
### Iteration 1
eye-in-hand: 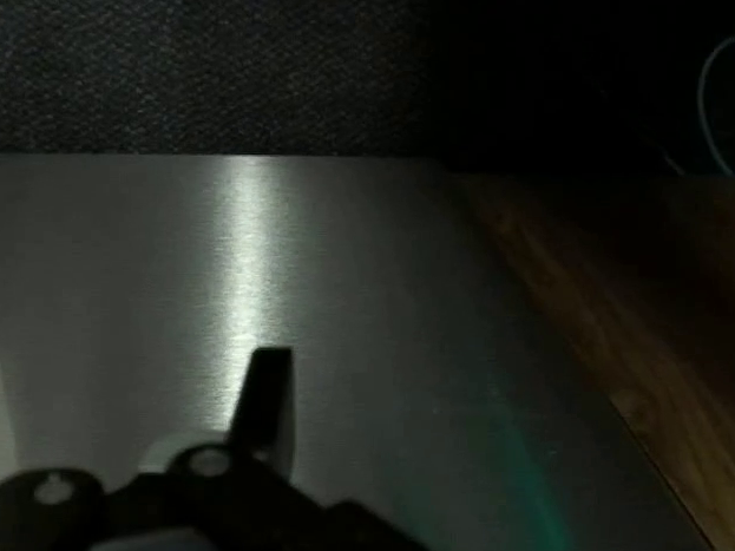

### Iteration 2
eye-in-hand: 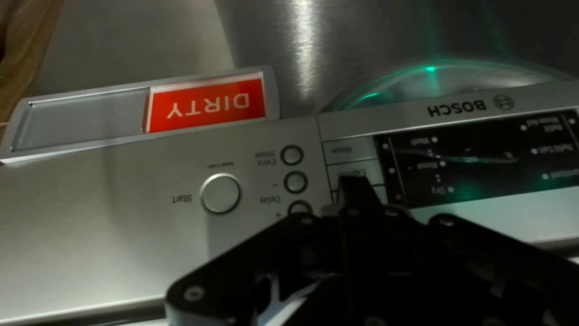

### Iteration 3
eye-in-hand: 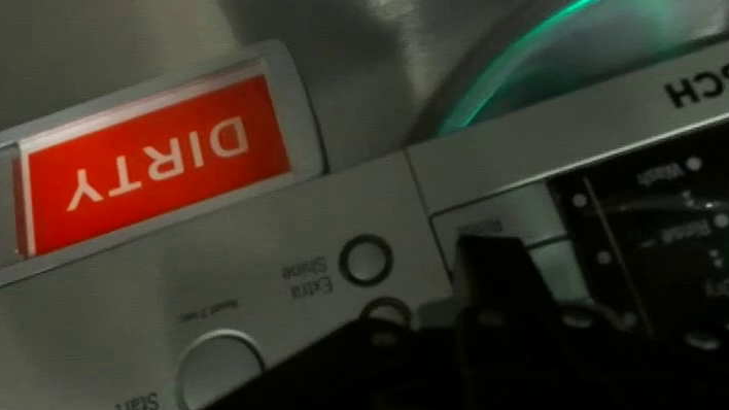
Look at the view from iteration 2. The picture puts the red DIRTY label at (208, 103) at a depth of 9 in.
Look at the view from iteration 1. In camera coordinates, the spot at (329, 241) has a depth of 31 in.
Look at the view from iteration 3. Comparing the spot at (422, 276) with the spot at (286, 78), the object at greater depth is the spot at (286, 78).
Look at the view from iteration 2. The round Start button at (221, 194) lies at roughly 7 in from the camera.
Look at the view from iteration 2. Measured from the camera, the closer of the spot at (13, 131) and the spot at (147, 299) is the spot at (147, 299).
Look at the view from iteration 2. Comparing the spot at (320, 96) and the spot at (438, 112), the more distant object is the spot at (320, 96).
